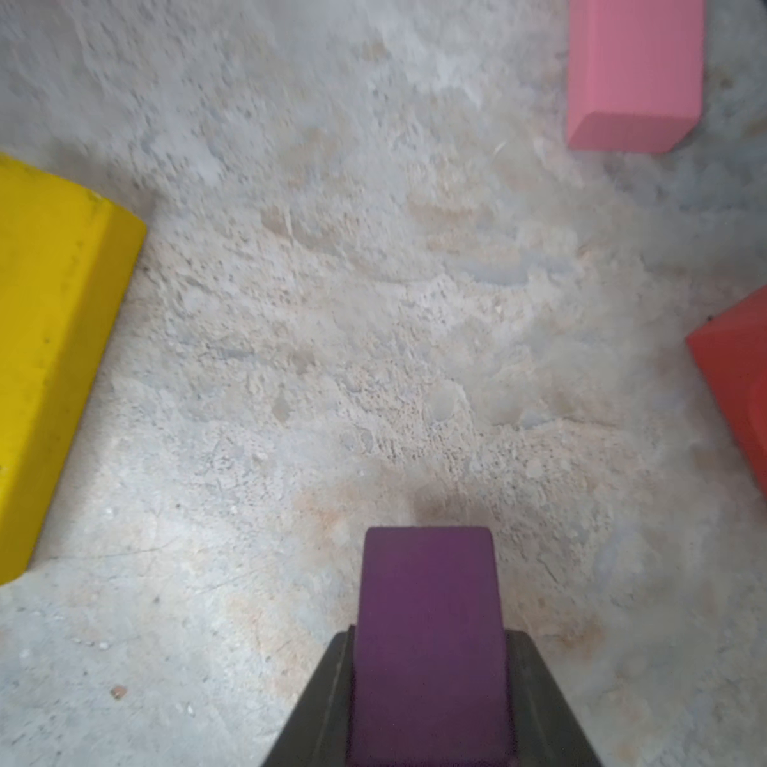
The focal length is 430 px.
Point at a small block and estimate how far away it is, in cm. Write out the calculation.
Position in the image: (634, 41)
Edges: (568, 73), (703, 77)
Size in the image = √((703 - 568)² + (77 - 73)²) = 135 px
True size ≈ 3.2 cm
Depth = focal length × true size / size in the image = 430 × 3.2 / 135 = 10.2 cm
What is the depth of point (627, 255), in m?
0.120
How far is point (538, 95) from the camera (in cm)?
11.8
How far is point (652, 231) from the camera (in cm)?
12.0
